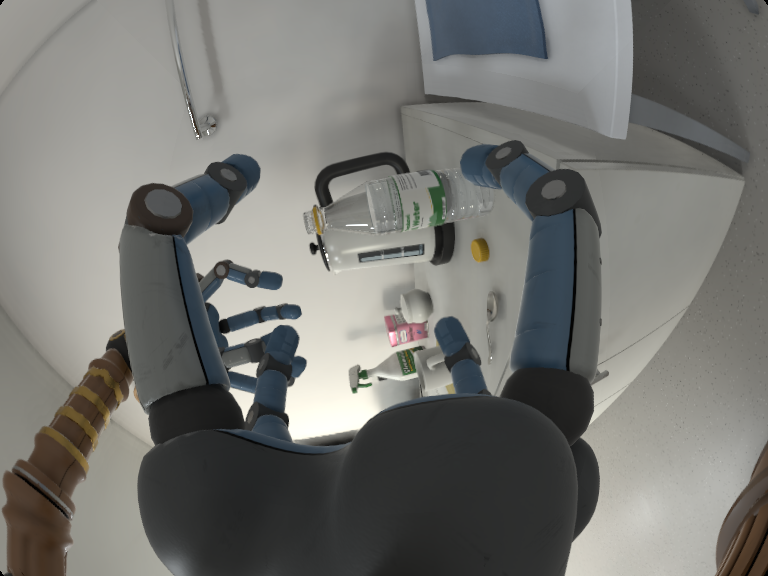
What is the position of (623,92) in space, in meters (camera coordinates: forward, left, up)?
(0.134, -0.192, 0.157)

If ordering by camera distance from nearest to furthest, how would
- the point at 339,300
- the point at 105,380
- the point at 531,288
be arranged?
the point at 531,288 < the point at 105,380 < the point at 339,300

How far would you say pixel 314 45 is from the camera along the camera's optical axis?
1.399 ft

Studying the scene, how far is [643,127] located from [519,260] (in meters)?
0.783

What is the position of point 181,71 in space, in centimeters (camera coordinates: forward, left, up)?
(33.3, 38.0, 40.6)

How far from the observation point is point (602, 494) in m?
0.934

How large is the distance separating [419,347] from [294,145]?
2.320 ft

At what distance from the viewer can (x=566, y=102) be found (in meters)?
0.192

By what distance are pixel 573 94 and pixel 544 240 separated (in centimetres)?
23.6

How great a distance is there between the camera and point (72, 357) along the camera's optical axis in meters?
0.736

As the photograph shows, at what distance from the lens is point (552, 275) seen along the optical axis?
0.061 metres

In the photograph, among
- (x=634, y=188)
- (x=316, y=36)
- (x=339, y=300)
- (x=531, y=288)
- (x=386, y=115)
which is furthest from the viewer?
(x=339, y=300)

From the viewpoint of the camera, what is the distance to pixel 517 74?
0.238 m

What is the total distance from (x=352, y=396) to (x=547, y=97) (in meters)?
1.273

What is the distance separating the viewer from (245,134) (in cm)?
51.4

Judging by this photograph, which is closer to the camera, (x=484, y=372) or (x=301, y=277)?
(x=484, y=372)

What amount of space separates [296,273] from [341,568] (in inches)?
31.08

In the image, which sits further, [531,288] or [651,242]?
[651,242]

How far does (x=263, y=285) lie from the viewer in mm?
319

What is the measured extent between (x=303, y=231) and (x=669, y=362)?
1.276 meters

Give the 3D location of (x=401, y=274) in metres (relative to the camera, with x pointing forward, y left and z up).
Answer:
(0.854, -0.052, 0.040)

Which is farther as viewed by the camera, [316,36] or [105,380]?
[316,36]

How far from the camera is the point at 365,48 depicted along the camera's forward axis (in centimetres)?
45.2
